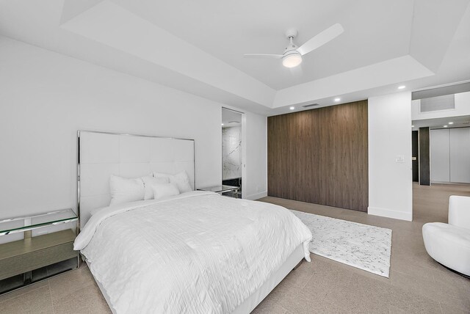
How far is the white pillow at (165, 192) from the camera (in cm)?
274.2
